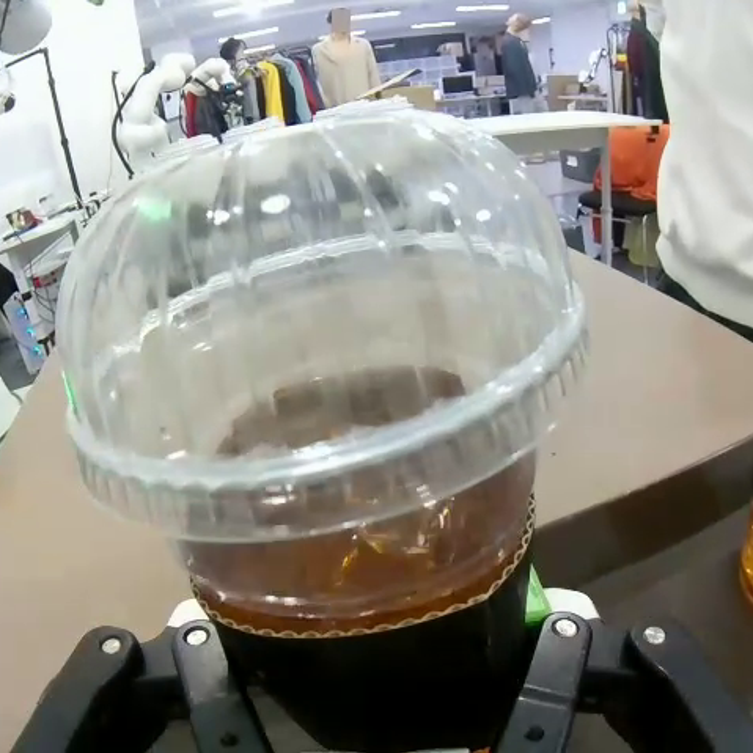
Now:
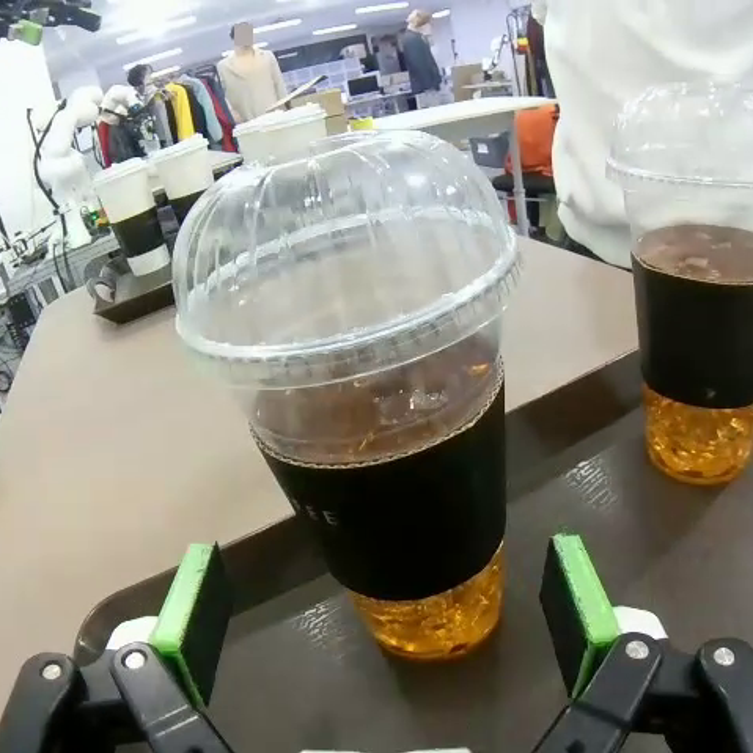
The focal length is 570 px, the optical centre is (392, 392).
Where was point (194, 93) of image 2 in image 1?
[285, 73]
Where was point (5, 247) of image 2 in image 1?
[77, 206]
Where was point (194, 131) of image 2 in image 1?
[281, 111]
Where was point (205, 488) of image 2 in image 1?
hidden
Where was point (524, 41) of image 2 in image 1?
[623, 57]
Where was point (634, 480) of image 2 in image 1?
[716, 610]
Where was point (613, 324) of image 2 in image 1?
[710, 395]
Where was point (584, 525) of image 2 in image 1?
hidden
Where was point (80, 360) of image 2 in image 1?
hidden
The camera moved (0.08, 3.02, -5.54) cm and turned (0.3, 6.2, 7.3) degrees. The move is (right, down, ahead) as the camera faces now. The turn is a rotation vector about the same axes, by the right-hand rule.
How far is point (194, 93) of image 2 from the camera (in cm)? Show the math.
Same point in image 1: (285, 73)
Lens distortion: too large to triangulate
Estimated depth ~ 357.0 cm
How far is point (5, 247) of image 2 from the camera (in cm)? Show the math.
Same point in image 1: (77, 206)
Lens distortion: too large to triangulate
Estimated depth ~ 213.7 cm
